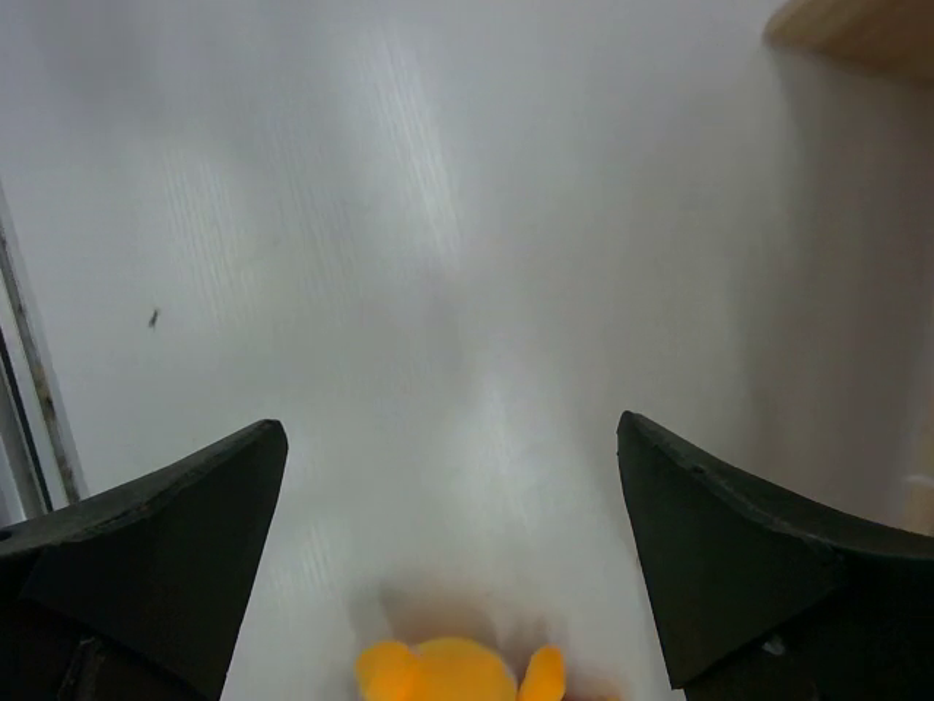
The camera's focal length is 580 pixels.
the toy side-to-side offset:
1 centimetre to the left
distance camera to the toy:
34 centimetres
